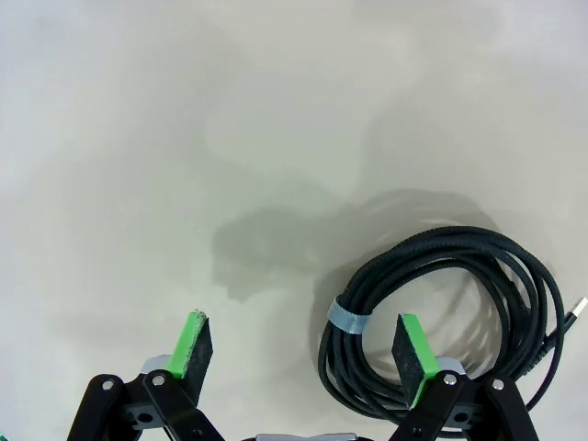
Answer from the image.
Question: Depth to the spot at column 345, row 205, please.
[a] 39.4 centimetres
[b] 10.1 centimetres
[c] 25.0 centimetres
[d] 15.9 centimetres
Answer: [d] 15.9 centimetres

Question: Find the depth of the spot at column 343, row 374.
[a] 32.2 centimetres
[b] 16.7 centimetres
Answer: [b] 16.7 centimetres

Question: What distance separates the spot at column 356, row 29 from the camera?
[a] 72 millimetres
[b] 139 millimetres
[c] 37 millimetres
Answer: [b] 139 millimetres

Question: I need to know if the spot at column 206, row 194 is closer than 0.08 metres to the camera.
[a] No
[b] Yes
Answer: [a] No

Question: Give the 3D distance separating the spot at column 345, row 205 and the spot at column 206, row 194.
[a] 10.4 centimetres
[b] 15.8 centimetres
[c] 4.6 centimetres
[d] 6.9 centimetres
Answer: [d] 6.9 centimetres

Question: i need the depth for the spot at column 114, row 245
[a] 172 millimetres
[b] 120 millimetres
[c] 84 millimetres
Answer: [a] 172 millimetres

